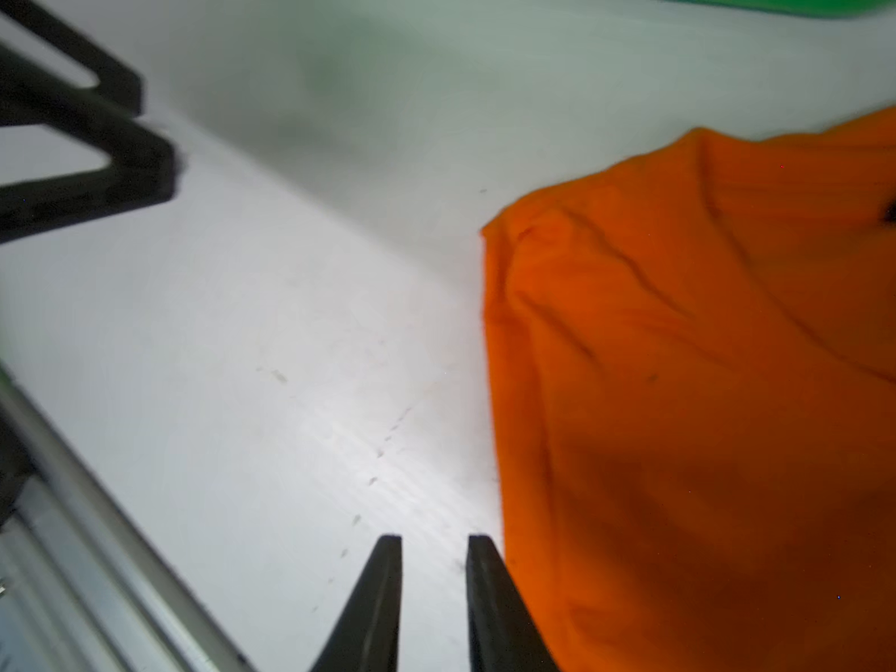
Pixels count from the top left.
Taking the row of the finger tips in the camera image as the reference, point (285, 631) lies below it.
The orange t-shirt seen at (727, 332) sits 5 in from the gripper's fingertips.
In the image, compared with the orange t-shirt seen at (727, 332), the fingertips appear lower.
